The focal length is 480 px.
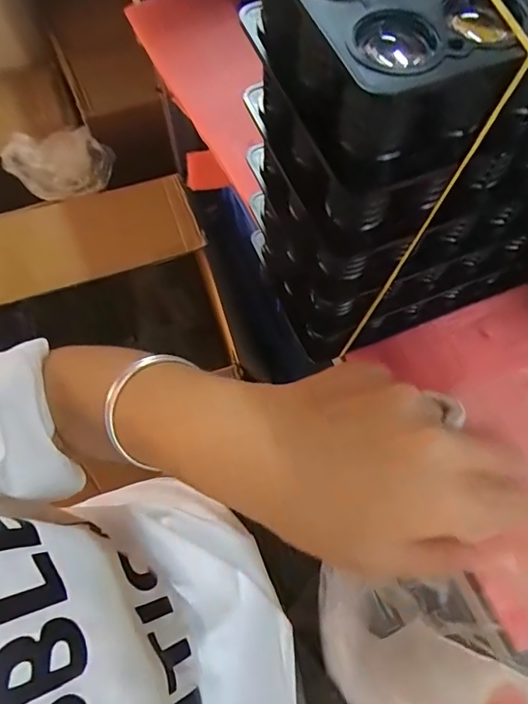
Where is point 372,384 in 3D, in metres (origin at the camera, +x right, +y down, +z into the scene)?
(0.044, 0.013, 0.193)

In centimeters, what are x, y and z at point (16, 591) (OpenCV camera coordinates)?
(-11.8, 11.4, 22.4)

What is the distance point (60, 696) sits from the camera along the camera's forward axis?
0.725ft

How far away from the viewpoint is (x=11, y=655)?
20.6 centimetres

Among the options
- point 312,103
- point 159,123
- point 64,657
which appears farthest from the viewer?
point 159,123

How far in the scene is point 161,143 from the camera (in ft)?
3.10

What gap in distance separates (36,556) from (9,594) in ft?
0.08

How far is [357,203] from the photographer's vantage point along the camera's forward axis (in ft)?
0.56

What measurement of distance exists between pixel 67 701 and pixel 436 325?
276 millimetres

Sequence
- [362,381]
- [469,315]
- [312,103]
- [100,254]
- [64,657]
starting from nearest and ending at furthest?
1. [312,103]
2. [362,381]
3. [64,657]
4. [469,315]
5. [100,254]

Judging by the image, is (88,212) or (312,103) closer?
(312,103)

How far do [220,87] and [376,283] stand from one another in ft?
1.66

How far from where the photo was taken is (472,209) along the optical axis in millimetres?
198

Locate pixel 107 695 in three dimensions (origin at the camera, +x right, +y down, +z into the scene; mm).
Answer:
(-79, 174, 238)

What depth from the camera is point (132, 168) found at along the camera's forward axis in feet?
3.30

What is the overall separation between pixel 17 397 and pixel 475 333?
270mm

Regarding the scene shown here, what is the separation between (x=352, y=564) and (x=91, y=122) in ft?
3.35

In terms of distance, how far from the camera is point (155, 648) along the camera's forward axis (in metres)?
0.28

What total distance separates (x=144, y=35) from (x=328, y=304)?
0.38 m

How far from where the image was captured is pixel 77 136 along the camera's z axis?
0.90 m

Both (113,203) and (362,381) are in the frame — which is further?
(113,203)

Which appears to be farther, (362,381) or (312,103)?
(362,381)

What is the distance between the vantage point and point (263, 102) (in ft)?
0.69
